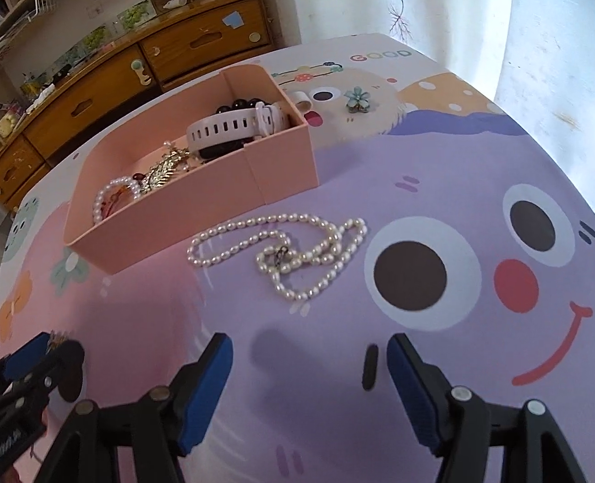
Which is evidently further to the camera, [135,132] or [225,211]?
[135,132]

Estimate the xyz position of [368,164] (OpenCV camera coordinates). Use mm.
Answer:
(48, -53, 182)

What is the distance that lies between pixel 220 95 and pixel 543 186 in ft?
0.926

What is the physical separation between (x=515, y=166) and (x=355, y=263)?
0.516 ft

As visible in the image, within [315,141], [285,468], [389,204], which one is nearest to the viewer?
[285,468]

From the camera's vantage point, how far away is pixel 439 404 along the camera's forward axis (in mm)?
61

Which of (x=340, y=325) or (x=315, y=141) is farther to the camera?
(x=315, y=141)

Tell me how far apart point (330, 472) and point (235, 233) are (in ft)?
0.471

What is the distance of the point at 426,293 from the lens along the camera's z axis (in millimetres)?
131

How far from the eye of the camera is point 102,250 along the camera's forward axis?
0.153 m

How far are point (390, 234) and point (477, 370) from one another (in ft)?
0.289

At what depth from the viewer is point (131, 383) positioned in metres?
0.131

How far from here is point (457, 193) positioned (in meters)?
0.159

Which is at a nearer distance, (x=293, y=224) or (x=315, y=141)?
(x=293, y=224)

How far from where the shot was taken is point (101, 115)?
0.635 metres

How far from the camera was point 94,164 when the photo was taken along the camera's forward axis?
199mm

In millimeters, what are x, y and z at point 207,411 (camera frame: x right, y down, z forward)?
(-30, 54, 74)

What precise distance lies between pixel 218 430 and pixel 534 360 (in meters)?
0.171

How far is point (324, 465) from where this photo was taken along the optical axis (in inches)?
3.82

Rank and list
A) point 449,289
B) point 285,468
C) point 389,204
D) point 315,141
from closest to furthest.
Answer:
point 285,468 → point 449,289 → point 389,204 → point 315,141

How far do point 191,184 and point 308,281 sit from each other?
83mm

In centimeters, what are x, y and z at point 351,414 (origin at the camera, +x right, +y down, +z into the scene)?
(2.4, 7.8, 10.8)

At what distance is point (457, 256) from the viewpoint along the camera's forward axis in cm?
13.8
